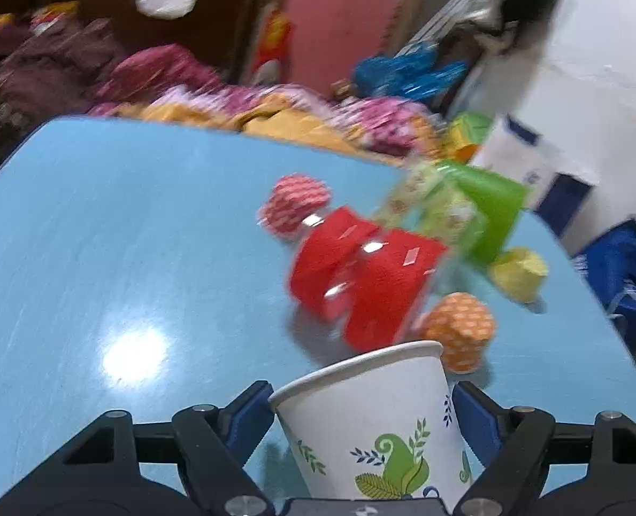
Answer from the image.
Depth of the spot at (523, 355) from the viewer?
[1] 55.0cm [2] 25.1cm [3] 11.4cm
[2]
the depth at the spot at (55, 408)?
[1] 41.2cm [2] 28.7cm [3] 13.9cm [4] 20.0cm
[3]
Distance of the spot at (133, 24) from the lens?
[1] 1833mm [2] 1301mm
[1]
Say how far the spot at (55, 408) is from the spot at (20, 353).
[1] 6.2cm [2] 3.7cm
[2]
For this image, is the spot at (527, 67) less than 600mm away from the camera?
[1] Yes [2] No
[2]
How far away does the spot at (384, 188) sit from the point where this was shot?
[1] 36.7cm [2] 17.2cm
[1]
